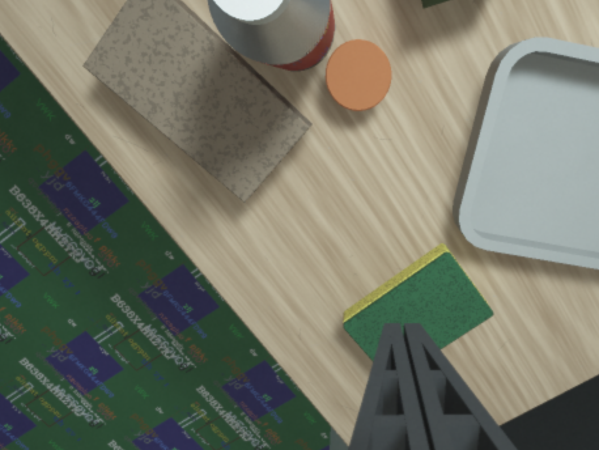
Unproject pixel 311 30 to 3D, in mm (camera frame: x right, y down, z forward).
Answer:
(7, -85, 218)

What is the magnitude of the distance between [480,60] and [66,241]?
3.667 feet

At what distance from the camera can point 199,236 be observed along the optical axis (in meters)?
0.373

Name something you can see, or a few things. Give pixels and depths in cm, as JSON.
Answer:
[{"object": "tray", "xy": [593, 156], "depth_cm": 32.3}, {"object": "sponge", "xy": [421, 301], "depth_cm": 34.1}, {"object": "cylinder", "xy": [359, 75], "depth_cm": 31.0}, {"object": "box", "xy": [195, 89], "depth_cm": 31.5}]

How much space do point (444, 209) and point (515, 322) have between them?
116 mm

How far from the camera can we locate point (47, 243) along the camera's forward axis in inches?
47.48

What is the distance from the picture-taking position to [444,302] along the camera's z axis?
0.340 meters

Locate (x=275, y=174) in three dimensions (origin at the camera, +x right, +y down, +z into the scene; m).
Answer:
(-0.016, -0.036, 0.354)

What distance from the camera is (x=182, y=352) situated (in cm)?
125.5

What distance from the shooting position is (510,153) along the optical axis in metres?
0.329

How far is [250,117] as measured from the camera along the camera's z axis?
0.316m

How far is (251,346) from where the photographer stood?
4.037ft

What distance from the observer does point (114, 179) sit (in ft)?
3.760
